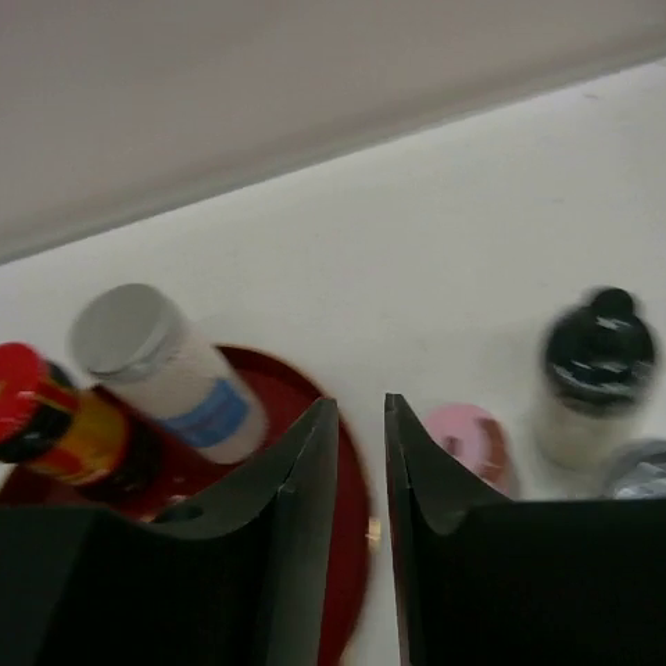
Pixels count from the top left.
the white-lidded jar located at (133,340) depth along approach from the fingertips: 4 inches.
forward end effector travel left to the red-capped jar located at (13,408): 3 inches.
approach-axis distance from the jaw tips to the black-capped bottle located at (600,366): 3 inches.
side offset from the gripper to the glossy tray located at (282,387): Left by 3 inches.
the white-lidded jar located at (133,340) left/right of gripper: Left.
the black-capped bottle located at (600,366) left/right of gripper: Right.
